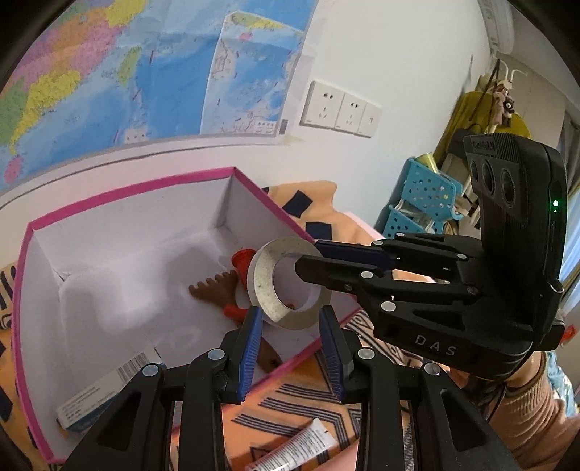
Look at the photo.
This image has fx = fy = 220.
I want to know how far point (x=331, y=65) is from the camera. Around 27.7 centimetres.
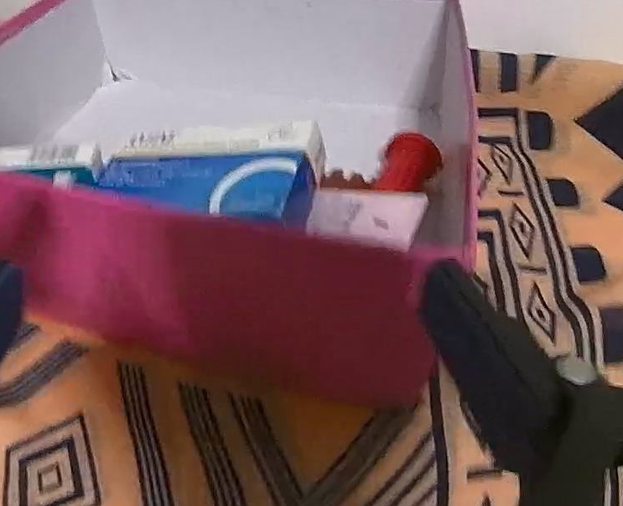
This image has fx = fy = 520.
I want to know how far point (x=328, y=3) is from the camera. Around 32.4 centimetres.
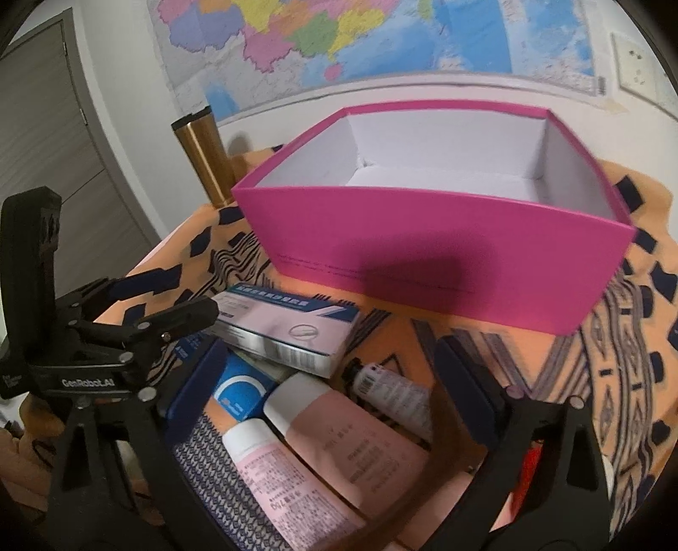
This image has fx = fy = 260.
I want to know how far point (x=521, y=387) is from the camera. Around 12.2 centimetres.
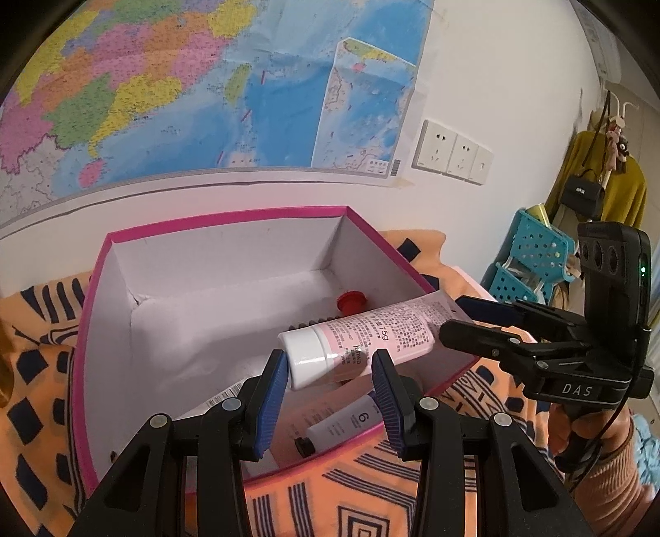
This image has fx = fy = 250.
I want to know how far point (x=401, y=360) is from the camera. Around 14.1 centimetres.
